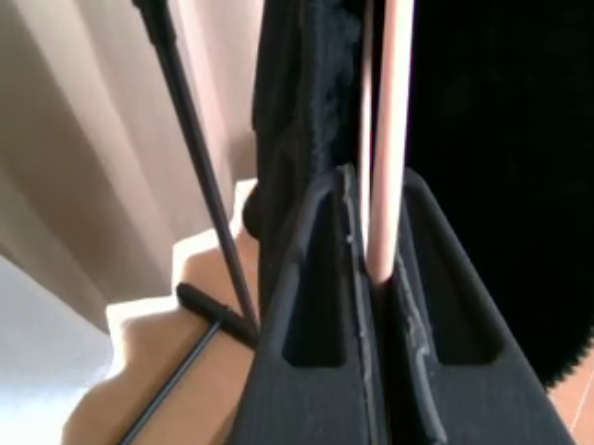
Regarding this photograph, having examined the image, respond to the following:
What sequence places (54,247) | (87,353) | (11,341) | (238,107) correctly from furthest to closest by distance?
(238,107)
(54,247)
(87,353)
(11,341)

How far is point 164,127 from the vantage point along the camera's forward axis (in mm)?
1050

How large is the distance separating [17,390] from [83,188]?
0.32 metres

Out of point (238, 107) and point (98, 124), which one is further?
point (238, 107)

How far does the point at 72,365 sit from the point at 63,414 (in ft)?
0.30

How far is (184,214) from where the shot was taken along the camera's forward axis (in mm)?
1265

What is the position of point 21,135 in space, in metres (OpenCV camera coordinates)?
(-0.365, -0.117, 0.809)

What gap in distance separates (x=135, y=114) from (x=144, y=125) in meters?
0.03

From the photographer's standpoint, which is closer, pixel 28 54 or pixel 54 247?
pixel 28 54

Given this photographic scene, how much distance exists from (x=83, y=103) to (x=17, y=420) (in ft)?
1.31

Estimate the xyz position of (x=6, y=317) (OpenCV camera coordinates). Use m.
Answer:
(-0.308, 0.100, 0.651)

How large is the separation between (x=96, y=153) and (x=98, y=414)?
1.803 ft

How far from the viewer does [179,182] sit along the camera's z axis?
3.866 feet

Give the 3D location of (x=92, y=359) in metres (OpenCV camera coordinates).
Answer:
(-0.274, 0.185, 0.825)

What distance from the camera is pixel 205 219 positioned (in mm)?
1297

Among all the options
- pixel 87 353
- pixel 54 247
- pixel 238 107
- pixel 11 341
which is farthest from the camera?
pixel 238 107

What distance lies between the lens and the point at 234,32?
1.06m

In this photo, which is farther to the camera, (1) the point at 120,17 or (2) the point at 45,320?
(1) the point at 120,17

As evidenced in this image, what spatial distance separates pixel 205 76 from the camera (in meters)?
1.07

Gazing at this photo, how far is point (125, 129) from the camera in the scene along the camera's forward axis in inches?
40.33

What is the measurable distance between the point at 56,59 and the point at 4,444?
1.499 feet

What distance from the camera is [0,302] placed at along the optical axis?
637mm

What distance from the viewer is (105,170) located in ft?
2.92
